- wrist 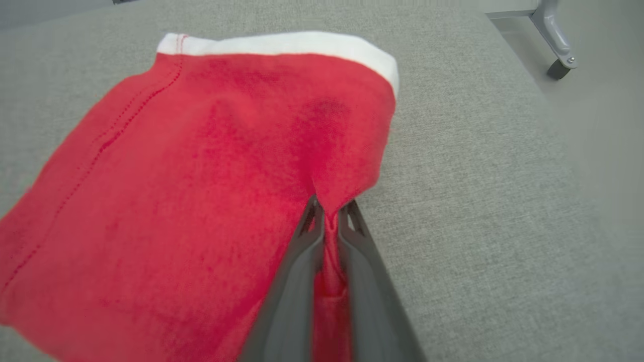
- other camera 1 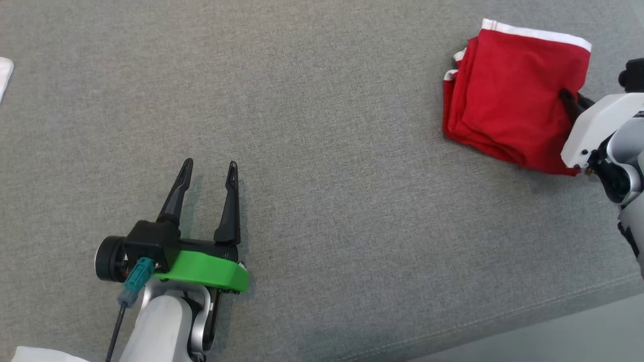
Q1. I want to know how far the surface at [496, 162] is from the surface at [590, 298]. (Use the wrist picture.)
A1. 94 mm.

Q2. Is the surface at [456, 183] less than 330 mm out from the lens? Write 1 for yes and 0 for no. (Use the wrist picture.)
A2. 1

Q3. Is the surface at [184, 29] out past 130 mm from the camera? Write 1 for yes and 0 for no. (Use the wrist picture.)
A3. 1

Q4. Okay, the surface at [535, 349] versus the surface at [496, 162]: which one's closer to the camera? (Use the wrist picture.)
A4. The surface at [535, 349].

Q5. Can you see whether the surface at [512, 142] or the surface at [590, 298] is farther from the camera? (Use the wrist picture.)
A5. The surface at [512, 142].

